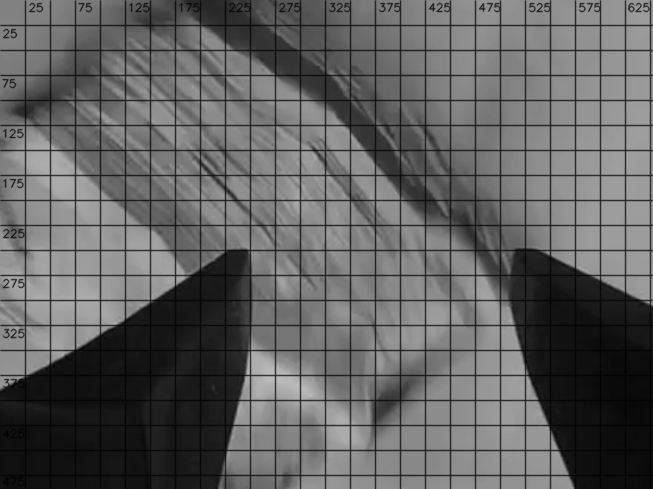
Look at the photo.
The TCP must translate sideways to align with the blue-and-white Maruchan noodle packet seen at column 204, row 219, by 4.3 centimeters to the left.
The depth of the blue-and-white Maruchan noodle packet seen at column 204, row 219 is 15.5 centimeters.
